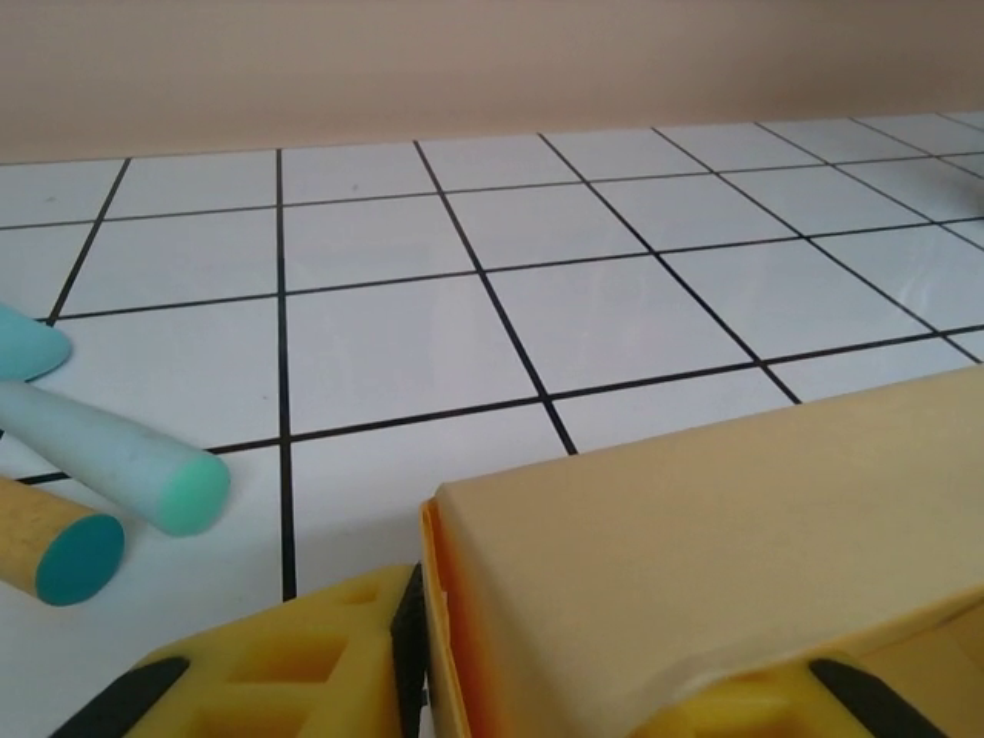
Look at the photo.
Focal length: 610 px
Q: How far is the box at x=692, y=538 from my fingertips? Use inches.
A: 1.3 inches.
